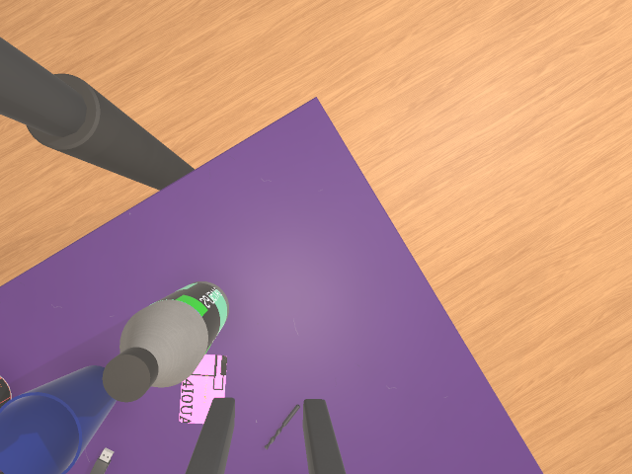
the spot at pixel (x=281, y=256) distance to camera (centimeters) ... 37.7
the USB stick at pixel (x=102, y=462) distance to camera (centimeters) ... 34.2
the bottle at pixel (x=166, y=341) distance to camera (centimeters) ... 21.1
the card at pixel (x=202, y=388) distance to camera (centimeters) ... 36.4
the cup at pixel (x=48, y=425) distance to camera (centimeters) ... 30.6
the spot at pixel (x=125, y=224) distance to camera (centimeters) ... 35.3
